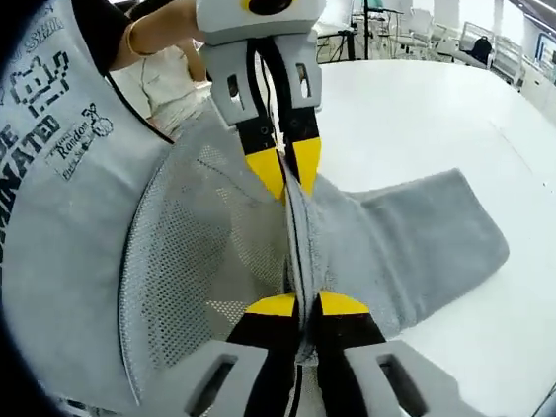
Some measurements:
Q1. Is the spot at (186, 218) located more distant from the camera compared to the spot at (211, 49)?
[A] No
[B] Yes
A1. [B]

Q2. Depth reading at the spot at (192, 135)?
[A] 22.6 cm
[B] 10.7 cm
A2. [A]

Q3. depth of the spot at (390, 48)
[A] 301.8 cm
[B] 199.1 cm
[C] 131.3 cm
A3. [B]

